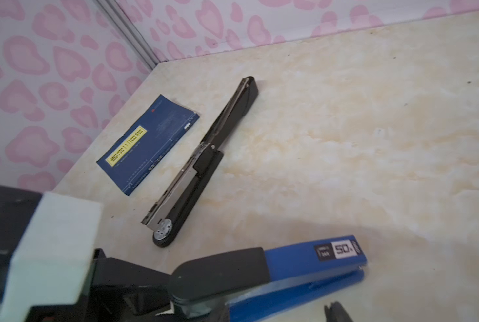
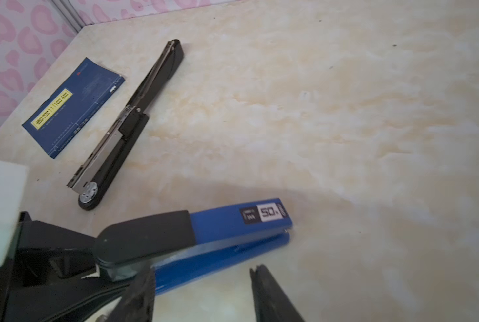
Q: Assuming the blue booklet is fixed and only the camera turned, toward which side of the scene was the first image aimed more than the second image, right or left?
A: left
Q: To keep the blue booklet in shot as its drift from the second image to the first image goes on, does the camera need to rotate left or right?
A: right
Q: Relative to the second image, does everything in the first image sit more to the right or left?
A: right
